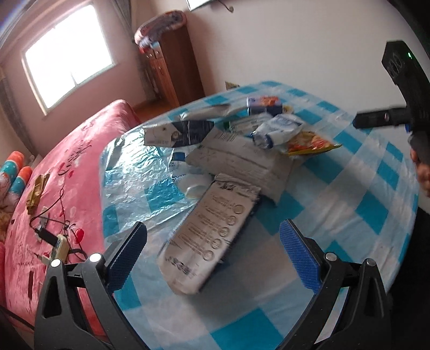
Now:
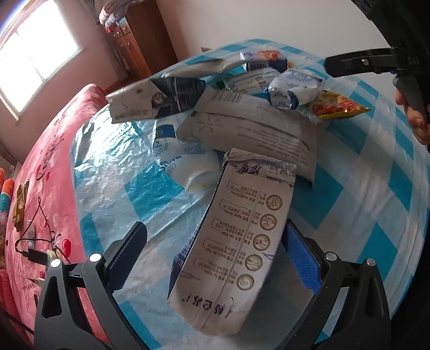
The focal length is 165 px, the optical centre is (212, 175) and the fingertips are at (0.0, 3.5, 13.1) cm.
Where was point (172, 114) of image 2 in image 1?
[184, 145]
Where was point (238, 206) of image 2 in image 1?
[215, 207]
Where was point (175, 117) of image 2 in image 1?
[187, 148]
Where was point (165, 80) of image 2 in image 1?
[181, 123]
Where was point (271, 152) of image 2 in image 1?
[245, 177]
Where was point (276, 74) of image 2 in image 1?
[267, 119]
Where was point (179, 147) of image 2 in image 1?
[186, 168]
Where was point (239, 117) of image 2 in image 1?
[229, 152]
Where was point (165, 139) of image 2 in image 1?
[178, 162]
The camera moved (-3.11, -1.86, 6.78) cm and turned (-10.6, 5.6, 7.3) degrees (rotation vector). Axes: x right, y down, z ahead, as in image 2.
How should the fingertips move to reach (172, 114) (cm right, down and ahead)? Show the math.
In image 1: (184, 145)
Lens distortion: too large to triangulate
Depth ≈ 13.4 cm
Right of the camera ≈ -3.5 cm
Down from the camera ≈ -5.4 cm
Offset = (right, down, depth) - fingertips = (-3.5, -5.4, 13.4) - (0.0, 3.5, 13.1) = (-3.5, -8.9, 0.3) cm
Between the fingers? no
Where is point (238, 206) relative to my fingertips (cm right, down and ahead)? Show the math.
In image 1: (215, 207)
Lens distortion: small
Without the rotation = (215, 207) rotated by (10.6, -5.6, -7.3) degrees = (201, 177)
Shift in x = 201 - 238 = -37 px
Pixels from centre = 201 - 212 = -11 px
Depth = (focal length * move right - pixels from centre * move ahead) / shift = (165 * (-3.11) - (-11) * 6.78) / (-37) = (-513.15 - (-74.58)) / (-37) = -438.57 / (-37) = 11.9 cm
Right of the camera = (x - centre x) * depth / focal length = (238 - 212) * 11.9 / 165 = 1.9 cm
Down from the camera = (y - centre y) * depth / focal length = (206 - 175) * 11.9 / 165 = 2.2 cm
Offset = (right, down, depth) - fingertips = (1.9, 2.2, 11.9) - (0.0, 3.5, 13.1) = (1.9, -1.3, -1.2) cm
Between the fingers? maybe
